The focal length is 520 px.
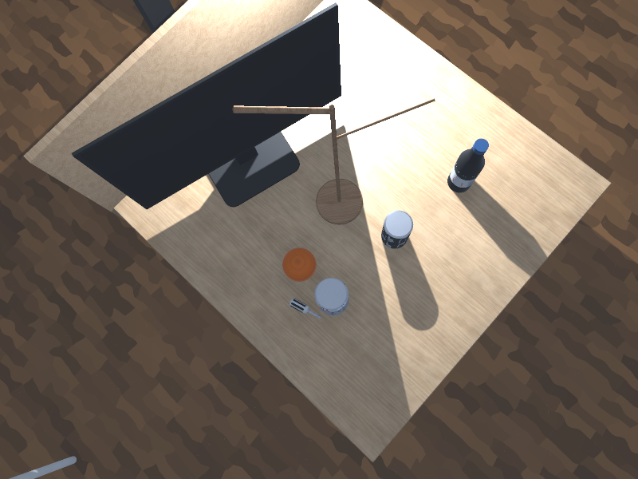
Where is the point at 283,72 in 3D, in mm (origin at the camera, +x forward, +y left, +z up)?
(1057, 72, 341)

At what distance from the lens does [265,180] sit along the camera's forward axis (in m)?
1.334

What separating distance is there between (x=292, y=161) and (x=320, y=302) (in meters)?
0.402

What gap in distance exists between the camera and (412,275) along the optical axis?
4.157ft

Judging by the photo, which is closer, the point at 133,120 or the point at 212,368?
the point at 133,120

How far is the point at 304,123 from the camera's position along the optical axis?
1373 millimetres

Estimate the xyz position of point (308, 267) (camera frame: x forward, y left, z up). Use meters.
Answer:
(1.217, 0.025, -0.065)

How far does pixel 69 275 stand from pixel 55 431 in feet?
2.039

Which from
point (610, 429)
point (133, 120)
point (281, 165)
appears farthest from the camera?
point (610, 429)

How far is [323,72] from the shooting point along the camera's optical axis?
3.753ft

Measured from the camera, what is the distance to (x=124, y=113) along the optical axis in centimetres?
112.9

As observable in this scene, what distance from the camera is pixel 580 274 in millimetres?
2052

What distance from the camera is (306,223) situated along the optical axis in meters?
1.312

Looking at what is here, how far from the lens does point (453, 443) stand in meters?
1.943

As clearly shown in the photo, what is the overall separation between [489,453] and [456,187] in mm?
1169

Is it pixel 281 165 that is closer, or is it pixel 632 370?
pixel 281 165

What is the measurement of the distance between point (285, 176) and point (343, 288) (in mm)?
361

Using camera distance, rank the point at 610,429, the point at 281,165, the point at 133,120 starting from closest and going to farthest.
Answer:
the point at 133,120, the point at 281,165, the point at 610,429

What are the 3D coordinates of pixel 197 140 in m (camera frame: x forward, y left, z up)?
(1.105, 0.259, 0.212)

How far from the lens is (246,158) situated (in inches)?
52.43

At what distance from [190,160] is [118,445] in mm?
1383

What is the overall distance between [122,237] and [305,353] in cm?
128.3

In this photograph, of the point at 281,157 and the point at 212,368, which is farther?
the point at 212,368
